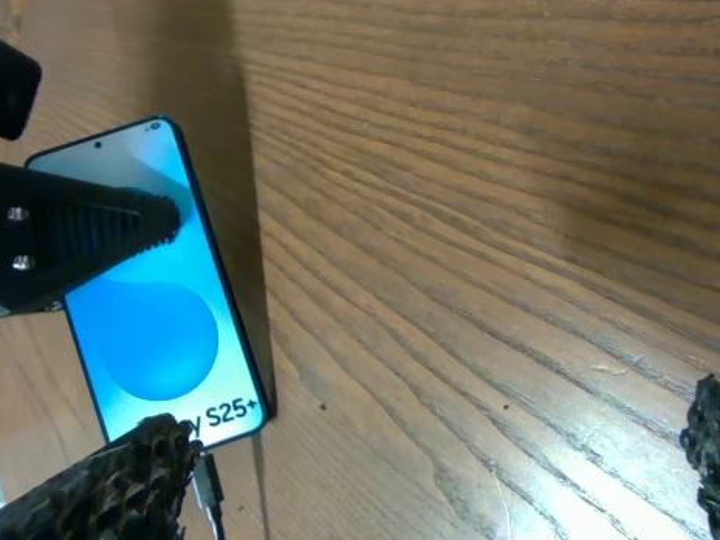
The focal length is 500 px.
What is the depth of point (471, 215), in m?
0.17
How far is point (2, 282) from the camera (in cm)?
21.0
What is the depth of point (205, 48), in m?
0.30
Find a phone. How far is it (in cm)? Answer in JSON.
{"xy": [163, 345], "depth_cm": 23.2}
